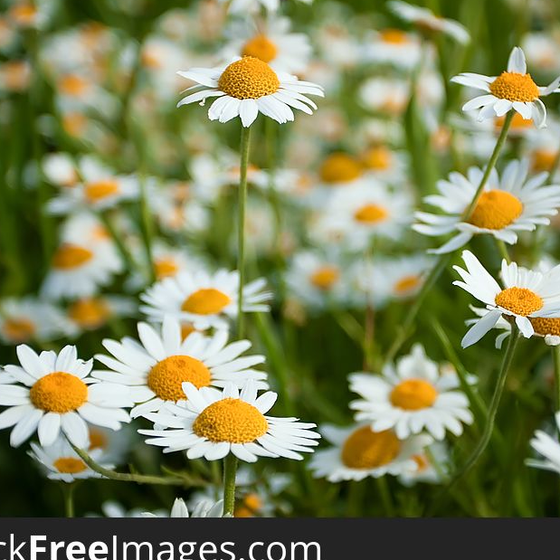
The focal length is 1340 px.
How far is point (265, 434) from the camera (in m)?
0.30
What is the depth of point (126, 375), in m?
0.33
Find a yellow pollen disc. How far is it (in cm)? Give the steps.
Location: (231, 422)
Edges: (194, 422), (267, 422)
Apparent span = 267 - 194 = 73 px
Real span: about 1.6 cm
Distance from the camera = focal length * real span / apparent span = 1340 * 1.6 / 73 = 29.4 cm
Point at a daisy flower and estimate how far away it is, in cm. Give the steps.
Location: (229, 426)
Edges: (147, 417), (319, 435)
Apparent span = sqrt((319 - 147)^2 + (435 - 417)^2) = 173 px
Real span: about 3.8 cm
Distance from the camera = focal length * real span / apparent span = 1340 * 3.8 / 173 = 29.4 cm
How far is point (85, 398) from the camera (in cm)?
31.2
